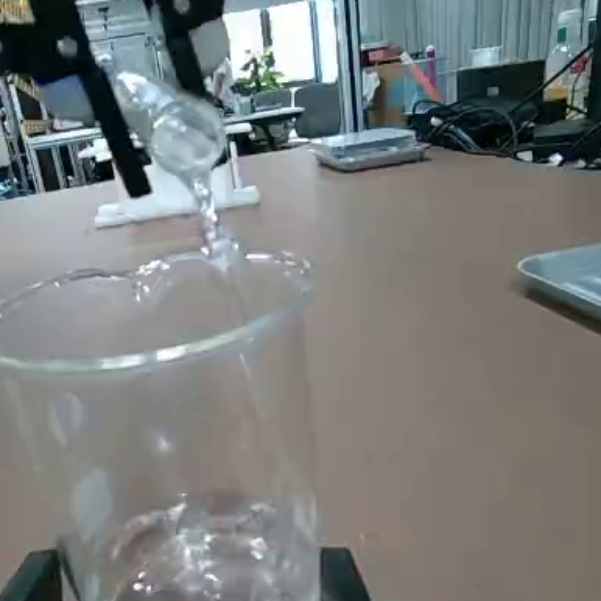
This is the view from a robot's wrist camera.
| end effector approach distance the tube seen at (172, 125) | 9 cm |
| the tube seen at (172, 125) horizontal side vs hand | left |
